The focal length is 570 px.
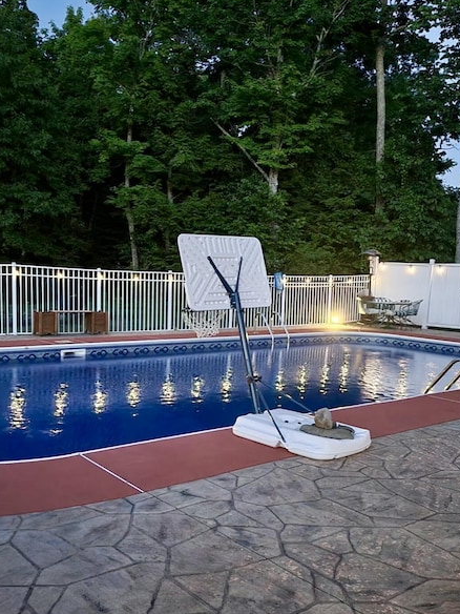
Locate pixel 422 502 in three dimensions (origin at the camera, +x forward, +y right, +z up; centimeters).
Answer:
(332, 116, -117)

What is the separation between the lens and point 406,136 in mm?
18070

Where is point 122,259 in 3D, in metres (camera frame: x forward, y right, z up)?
(19.16, -3.58, 1.57)

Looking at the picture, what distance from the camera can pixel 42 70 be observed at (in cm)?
1729

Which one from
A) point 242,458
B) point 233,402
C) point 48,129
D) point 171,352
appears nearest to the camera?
point 242,458

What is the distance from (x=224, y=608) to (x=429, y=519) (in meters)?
1.42

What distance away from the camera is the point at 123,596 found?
227cm

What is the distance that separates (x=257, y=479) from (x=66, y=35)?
2134 centimetres

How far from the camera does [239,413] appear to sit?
6.54 meters

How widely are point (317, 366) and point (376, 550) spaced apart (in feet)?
24.1

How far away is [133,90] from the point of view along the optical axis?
57.2 ft

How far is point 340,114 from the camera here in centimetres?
1761

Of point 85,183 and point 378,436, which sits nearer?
point 378,436

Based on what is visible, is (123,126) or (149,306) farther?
(123,126)

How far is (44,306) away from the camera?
12.0m

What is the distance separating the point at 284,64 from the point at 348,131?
3583mm

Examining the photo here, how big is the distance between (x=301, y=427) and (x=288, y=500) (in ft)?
3.97

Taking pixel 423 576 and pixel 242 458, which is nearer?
pixel 423 576

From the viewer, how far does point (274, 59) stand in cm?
1726

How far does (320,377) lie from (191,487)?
5638 mm

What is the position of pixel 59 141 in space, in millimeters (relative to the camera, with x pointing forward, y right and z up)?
(16818, -4904, 4739)

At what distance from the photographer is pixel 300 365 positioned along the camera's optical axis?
33.1ft

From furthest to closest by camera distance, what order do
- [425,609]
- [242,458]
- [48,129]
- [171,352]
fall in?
[48,129]
[171,352]
[242,458]
[425,609]
